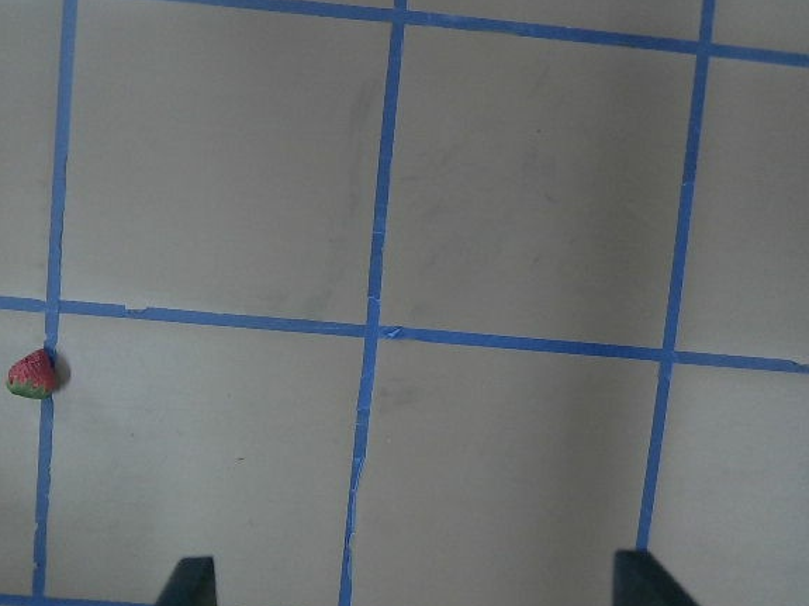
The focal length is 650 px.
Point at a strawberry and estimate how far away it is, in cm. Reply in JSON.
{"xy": [31, 377], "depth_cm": 47.1}
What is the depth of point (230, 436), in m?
0.51
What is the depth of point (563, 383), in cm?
51.6
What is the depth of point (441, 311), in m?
0.51
